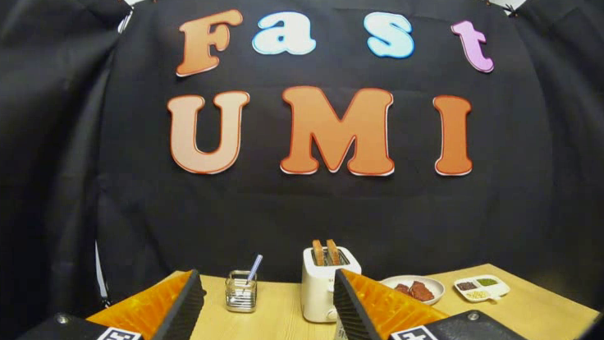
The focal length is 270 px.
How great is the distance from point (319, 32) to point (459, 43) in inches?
23.05

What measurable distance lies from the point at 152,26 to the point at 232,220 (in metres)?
1.00

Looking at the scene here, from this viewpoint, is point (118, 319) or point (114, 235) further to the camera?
point (114, 235)

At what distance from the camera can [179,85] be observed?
0.84 metres

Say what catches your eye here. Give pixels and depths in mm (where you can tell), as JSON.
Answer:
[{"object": "divided dish", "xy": [481, 287]}, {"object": "plate", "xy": [416, 288], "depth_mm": 620}, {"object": "toaster", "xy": [325, 284], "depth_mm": 494}, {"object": "glass cup", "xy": [241, 291]}]

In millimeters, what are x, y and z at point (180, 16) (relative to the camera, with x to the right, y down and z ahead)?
(-500, -762, 886)

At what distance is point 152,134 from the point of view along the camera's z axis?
2.703 feet

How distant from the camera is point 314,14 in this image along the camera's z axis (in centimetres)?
85.9

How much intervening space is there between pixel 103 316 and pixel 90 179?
3.160 feet

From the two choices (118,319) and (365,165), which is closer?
(118,319)

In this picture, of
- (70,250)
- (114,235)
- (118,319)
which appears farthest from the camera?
(114,235)

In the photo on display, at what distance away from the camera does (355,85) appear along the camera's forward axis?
80.7 centimetres

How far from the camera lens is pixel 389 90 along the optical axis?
2.639ft

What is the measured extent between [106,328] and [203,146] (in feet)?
2.64

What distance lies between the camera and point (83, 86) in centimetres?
71.0

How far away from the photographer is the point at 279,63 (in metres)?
0.83

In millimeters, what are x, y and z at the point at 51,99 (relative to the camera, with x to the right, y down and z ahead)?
(-811, -264, 561)

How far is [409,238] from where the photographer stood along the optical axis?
2.550ft
